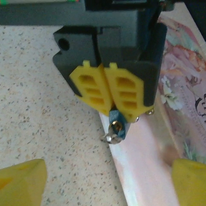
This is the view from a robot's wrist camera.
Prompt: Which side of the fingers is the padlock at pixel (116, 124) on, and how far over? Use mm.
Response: 5 right

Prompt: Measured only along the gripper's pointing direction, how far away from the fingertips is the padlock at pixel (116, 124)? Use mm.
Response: 27

